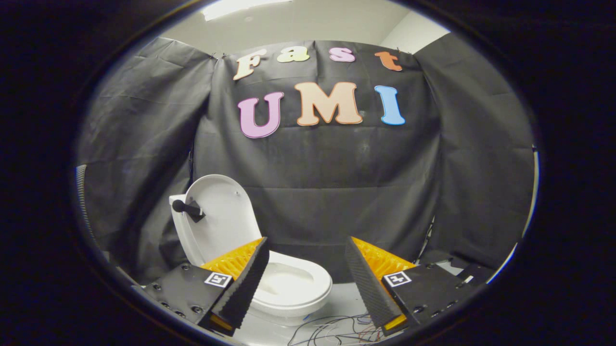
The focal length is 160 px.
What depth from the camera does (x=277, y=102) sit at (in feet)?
2.534

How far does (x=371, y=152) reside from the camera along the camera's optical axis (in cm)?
76.3

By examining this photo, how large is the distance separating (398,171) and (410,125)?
321mm

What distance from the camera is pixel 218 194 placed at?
553 millimetres

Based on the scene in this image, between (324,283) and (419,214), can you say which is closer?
(324,283)

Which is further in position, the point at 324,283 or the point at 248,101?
the point at 248,101

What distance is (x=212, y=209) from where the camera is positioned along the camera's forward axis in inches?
20.25

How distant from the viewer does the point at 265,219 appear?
2.792 feet

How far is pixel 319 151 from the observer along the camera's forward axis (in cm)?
78.7

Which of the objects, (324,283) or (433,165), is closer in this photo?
(324,283)

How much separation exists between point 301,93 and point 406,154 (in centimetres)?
69.0

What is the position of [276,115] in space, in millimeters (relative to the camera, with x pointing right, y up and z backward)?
(-186, 404, -783)

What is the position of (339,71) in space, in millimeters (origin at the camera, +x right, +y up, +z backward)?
(169, 735, -716)

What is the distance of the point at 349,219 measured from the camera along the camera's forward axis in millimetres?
806

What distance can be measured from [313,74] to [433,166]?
94.6cm

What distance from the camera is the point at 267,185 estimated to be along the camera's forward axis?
0.837 m

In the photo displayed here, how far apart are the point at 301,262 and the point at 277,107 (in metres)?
0.880

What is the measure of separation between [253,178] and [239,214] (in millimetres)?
274

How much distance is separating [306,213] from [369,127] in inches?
24.50

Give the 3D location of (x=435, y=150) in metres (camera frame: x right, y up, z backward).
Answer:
(0.759, 0.202, -0.729)

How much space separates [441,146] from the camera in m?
0.732
